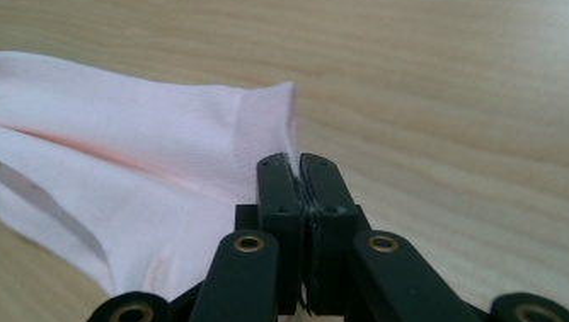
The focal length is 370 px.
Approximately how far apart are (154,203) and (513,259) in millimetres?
143

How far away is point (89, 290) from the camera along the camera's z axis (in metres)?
0.16

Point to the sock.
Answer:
(125, 128)

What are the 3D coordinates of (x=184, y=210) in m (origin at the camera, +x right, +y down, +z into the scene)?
(-0.044, 0.022, 0.162)

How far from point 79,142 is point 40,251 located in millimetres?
62

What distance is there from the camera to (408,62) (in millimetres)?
189

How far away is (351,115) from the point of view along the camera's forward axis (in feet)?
0.59

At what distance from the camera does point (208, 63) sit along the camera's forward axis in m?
0.22

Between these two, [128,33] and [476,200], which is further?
[128,33]

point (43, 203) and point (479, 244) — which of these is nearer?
point (479, 244)

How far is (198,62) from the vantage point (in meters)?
0.23

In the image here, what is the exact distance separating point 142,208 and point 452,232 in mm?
130

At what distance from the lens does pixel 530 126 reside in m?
0.16

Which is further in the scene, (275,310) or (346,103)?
(346,103)

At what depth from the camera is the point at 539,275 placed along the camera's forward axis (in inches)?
5.11

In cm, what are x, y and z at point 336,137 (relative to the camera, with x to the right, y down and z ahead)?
(2.4, -1.1, 17.6)

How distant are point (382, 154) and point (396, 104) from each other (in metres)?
0.03

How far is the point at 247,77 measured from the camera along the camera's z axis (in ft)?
0.69
